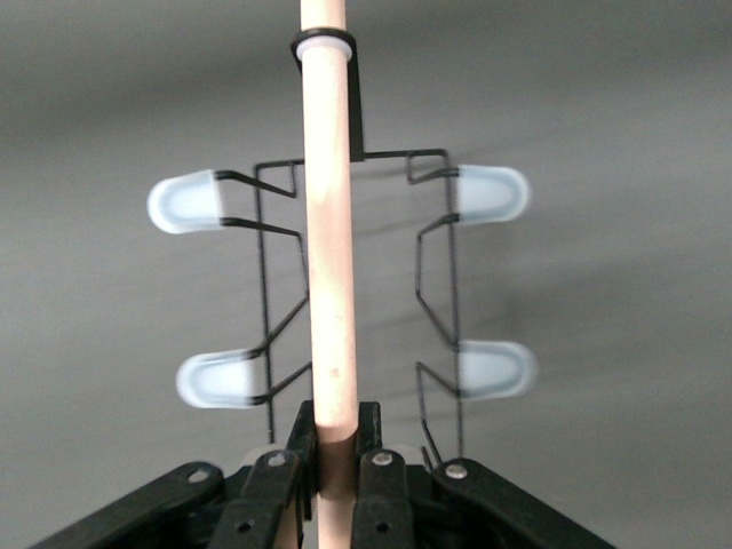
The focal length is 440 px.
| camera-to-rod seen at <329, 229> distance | 14.1 centimeters |
